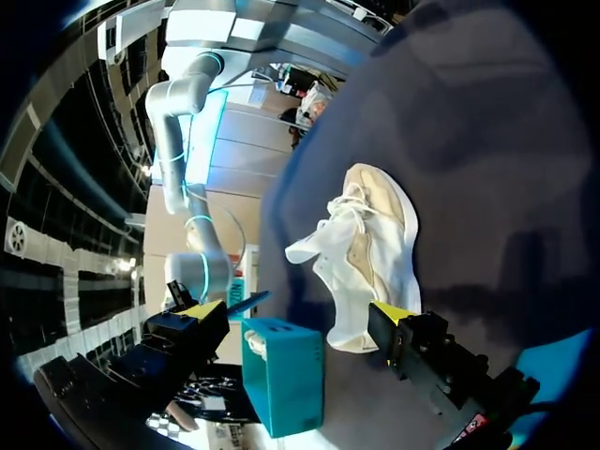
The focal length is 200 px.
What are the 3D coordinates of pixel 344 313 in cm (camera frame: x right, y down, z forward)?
(6.2, 11.2, 24.5)

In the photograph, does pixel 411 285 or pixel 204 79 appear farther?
pixel 204 79

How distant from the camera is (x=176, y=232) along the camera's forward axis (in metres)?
1.949

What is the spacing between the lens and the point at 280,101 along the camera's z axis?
2613 millimetres

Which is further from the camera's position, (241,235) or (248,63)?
(241,235)

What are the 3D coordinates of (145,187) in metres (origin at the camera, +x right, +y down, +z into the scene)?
(-5.186, -1.425, 5.167)

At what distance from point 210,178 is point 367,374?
92.94 inches

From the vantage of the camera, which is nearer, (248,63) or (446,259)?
(446,259)

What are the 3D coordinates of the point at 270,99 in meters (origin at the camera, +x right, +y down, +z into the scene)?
(-0.433, -2.025, 2.590)

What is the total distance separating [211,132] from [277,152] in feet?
3.739

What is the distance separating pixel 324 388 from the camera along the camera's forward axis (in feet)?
1.197

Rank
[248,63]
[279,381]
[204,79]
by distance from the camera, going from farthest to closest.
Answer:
[248,63]
[204,79]
[279,381]

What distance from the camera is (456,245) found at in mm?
184

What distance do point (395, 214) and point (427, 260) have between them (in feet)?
0.256

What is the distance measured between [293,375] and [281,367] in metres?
0.038

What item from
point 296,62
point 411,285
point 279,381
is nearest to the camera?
point 411,285

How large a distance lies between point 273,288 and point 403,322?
0.763 meters

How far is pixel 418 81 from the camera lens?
0.224m

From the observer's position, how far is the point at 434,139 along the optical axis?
21.5cm

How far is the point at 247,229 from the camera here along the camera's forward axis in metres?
2.293

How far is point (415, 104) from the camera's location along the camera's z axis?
23.9 cm

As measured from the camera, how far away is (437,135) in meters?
0.210

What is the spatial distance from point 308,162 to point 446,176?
1.501ft
